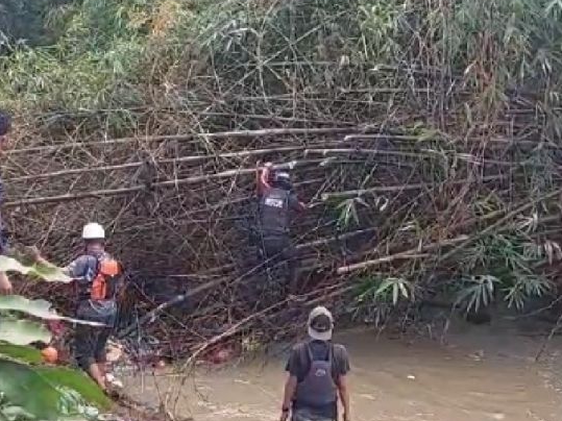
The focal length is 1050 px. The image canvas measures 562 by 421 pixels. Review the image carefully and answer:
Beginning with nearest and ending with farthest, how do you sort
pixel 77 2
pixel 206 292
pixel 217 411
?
pixel 217 411 < pixel 206 292 < pixel 77 2

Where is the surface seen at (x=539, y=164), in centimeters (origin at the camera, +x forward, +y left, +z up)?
(810, -196, 35)

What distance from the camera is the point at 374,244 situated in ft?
27.1

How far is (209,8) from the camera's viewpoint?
350 inches

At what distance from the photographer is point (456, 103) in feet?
26.6

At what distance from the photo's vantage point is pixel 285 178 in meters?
7.78

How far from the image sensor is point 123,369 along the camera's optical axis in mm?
7437

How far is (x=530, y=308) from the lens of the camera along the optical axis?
888 cm

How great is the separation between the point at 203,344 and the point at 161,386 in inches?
21.1

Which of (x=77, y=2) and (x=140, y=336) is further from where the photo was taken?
(x=77, y=2)

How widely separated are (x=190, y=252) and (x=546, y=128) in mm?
2915

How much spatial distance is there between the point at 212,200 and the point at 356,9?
73.0 inches

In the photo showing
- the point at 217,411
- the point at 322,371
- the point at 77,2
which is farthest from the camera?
the point at 77,2

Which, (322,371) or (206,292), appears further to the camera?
(206,292)

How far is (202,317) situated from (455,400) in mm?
2011

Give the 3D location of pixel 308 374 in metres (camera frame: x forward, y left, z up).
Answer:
(5.11, -0.13, -0.80)

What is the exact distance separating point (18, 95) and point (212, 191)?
2318 millimetres

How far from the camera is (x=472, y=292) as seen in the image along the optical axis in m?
7.82

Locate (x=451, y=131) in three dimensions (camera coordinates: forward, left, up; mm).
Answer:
(8113, -1301, 599)

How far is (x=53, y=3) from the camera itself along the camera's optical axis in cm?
1526

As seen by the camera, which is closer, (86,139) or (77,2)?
(86,139)

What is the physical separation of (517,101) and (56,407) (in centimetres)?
707

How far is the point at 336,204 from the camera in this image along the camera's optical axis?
8203 mm
